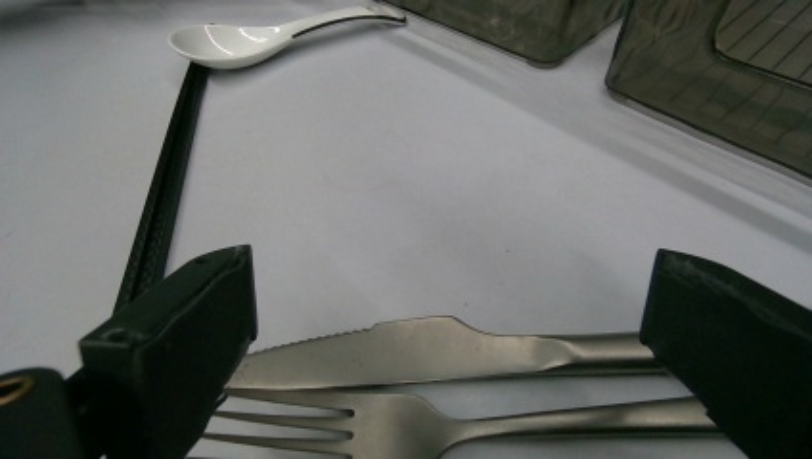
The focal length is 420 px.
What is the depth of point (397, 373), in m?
0.124
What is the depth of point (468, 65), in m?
0.217
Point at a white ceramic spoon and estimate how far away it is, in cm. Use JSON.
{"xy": [225, 46], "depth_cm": 24.1}
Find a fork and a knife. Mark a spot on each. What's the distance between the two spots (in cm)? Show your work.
Fork: pixel (395, 427), depth ≈ 11.4 cm
Knife: pixel (424, 349), depth ≈ 12.8 cm
Offset across the image ≈ 2.0 cm
Depth offset = 12.8 - 11.4 = 1.4 cm
Straight-line distance = √(offset across the image² + depth offset²) = √(2.0² + 1.4²) = 2.4 cm
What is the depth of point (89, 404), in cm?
5.4
